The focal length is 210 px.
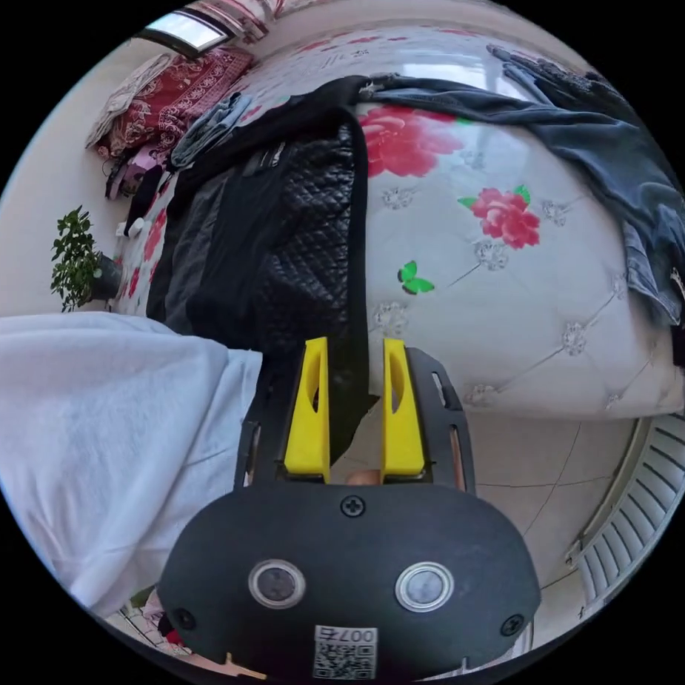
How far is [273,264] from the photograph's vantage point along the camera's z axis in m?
0.227

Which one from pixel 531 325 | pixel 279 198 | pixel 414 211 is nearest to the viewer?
pixel 531 325

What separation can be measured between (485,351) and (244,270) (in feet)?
0.946

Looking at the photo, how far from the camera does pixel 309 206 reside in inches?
8.53

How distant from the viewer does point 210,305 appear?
0.263 meters

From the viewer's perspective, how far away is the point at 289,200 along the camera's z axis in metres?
0.228

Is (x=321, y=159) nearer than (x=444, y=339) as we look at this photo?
No

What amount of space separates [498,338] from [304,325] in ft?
0.608

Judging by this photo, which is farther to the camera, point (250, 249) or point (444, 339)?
point (250, 249)

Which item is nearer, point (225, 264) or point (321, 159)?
point (321, 159)

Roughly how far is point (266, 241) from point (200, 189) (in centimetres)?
33.2

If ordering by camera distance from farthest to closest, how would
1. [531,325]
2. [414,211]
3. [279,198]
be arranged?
[279,198], [414,211], [531,325]

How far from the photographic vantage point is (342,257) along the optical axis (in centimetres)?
20.2

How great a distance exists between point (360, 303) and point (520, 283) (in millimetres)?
158

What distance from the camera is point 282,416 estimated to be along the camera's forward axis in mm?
75

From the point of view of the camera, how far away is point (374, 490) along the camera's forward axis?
47mm

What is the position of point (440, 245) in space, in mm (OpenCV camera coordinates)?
(95, -95, 177)

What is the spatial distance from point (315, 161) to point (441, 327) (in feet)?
0.874

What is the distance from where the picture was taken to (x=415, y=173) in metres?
0.189

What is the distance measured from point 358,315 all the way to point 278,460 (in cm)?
15.4

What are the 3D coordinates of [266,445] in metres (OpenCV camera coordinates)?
(-0.027, 0.036, 0.065)

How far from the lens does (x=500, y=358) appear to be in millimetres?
154

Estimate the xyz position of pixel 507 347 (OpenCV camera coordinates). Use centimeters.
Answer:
(14.7, 0.4, 15.1)
